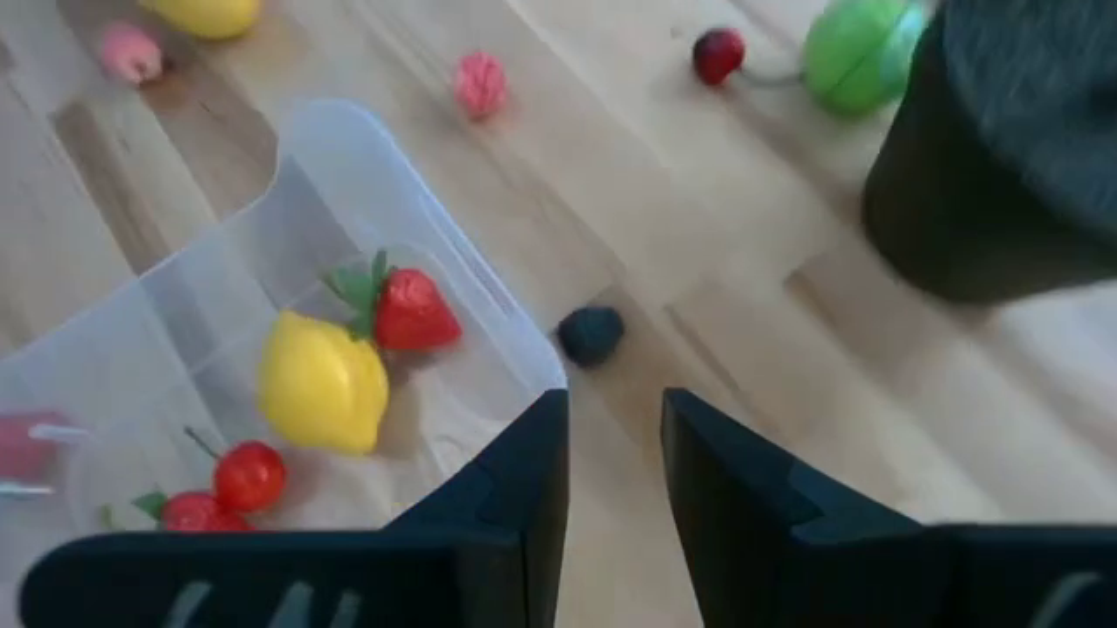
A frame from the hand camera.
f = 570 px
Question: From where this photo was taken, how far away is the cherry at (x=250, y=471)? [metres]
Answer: 0.211 metres or so.

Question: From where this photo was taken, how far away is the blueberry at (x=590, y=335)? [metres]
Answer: 0.226 metres or so.

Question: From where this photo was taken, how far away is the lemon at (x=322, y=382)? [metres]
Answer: 0.195 metres or so.

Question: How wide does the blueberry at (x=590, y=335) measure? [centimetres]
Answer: Around 2.8 centimetres, I'd say.

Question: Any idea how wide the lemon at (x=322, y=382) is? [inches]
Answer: That'd be about 1.8 inches.

